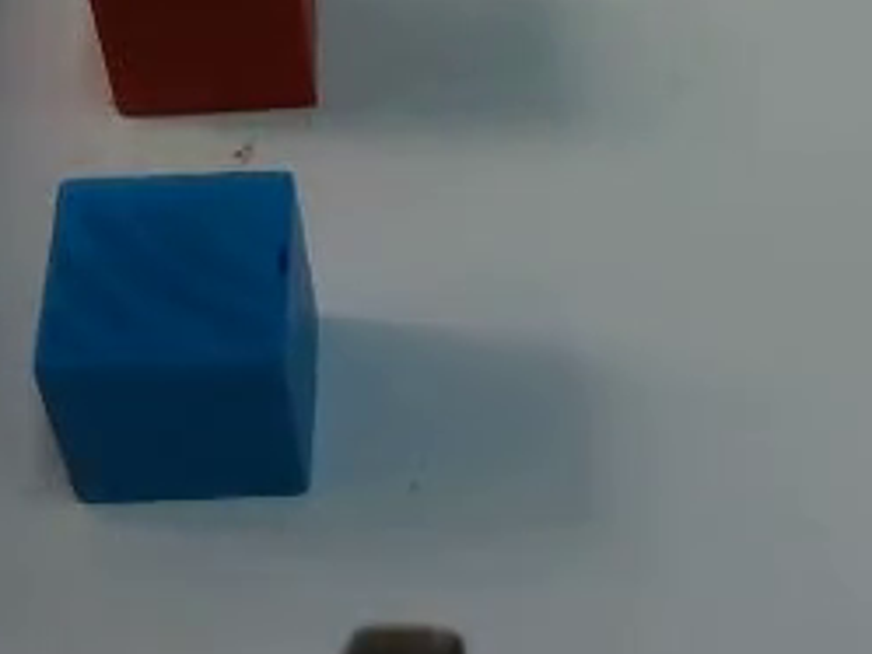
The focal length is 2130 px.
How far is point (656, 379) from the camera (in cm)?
47.2
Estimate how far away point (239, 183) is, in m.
0.444
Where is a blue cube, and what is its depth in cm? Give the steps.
Position in the image: (180, 306)
Endpoints: (168, 175), (181, 497)
Size in the image = √((181 - 168)² + (497 - 175)²) = 322 px
Physical size ≈ 6.7 cm
Distance = focal length × physical size / size in the image = 2130 × 6.7 / 322 = 44.3 cm
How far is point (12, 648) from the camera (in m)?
0.430
